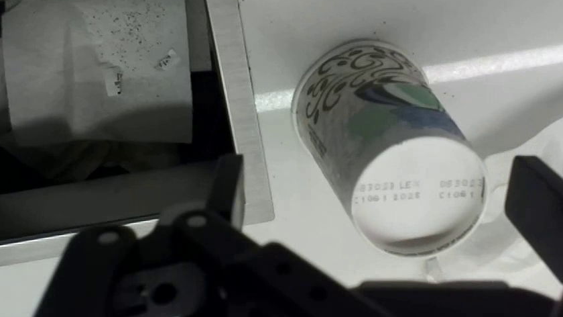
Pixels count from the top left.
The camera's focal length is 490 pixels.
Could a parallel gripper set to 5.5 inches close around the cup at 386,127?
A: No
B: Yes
B
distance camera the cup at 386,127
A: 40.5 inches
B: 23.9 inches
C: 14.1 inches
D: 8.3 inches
D
